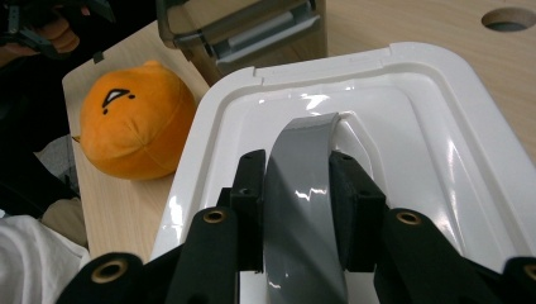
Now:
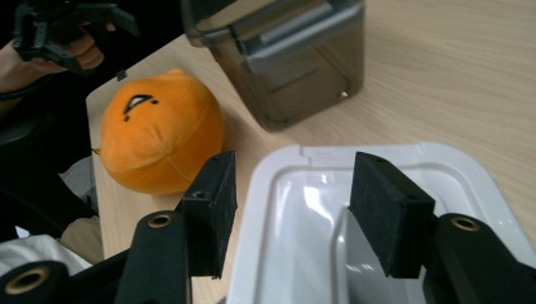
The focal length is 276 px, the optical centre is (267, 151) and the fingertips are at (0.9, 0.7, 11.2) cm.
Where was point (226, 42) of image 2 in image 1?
[198, 45]
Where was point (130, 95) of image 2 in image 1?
[108, 88]
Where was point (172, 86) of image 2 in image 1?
[148, 81]
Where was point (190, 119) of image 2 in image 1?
[164, 113]
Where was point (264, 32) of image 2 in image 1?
[232, 36]
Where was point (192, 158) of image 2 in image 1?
[167, 148]
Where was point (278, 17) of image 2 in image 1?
[244, 24]
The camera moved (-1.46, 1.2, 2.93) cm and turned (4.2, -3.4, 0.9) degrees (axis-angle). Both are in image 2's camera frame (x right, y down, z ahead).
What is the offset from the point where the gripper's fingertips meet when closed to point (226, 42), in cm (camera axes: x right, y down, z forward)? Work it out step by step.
In image 1: (198, 45)
Lens distortion: small
Corrected for the turn = (198, 45) rotated by (-4.2, 3.4, -0.9) degrees = (215, 70)
Parallax in y = 70 - 42 = 28 px
Pixels from centre = 70 - 151 = -81 px
Depth = (focal length * move down - pixels from centre * move ahead) / parallax = (276 * 1.2 - (-81) * 2.93) / 28 = (331.2 - (-237.33)) / 28 = 568.53 / 28 = 20.3 cm
Right of the camera = (x - centre x) * depth / focal length = (226 - 267) * 20.3 / 276 = -3.0 cm
Down from the camera = (y - centre y) * depth / focal length = (42 - 151) * 20.3 / 276 = -8.0 cm
Offset = (right, down, depth) - fingertips = (-3.0, -8.0, 20.3) - (0.9, 0.7, 11.2) = (-3.9, -8.7, 9.1) cm
If I closed now, would that point be between the fingertips? no
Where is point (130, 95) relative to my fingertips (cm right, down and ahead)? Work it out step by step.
In image 1: (108, 88)
Lens distortion: small
Corrected for the turn = (108, 88) rotated by (-4.2, 3.4, -0.9) degrees = (130, 113)
Parallax in y = 113 - 95 = 18 px
Pixels from centre = 113 - 151 = -38 px
Depth = (focal length * move down - pixels from centre * move ahead) / parallax = (276 * 1.2 - (-38) * 2.93) / 18 = (331.2 - (-111.34)) / 18 = 442.54 / 18 = 24.6 cm
Right of the camera: about -12.4 cm
Down from the camera: about -5.1 cm
Offset = (right, down, depth) - fingertips = (-12.4, -5.1, 24.6) - (0.9, 0.7, 11.2) = (-13.3, -5.8, 13.4) cm
If I closed now, would that point be between the fingertips? no
